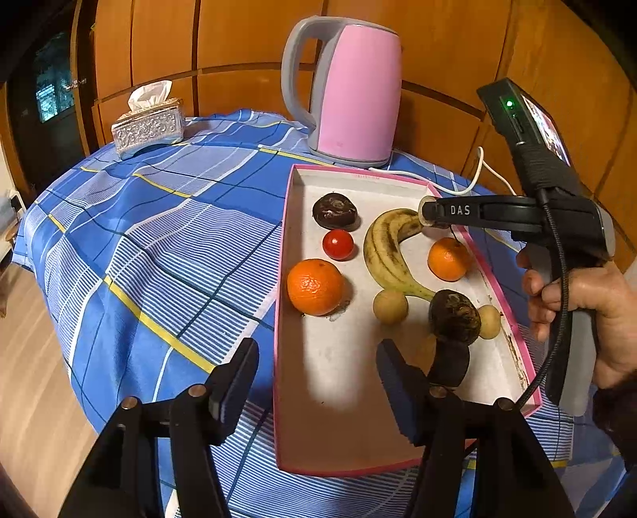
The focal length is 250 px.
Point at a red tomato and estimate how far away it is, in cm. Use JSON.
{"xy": [337, 244], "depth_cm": 19.8}
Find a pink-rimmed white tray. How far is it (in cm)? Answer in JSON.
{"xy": [279, 319], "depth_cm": 13.9}
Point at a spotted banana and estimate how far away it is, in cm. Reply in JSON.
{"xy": [386, 251], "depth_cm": 19.1}
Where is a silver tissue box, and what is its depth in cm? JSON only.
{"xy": [147, 128], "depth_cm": 35.3}
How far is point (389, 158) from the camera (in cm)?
39.2
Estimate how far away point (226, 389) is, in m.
0.075
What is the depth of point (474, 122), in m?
0.356
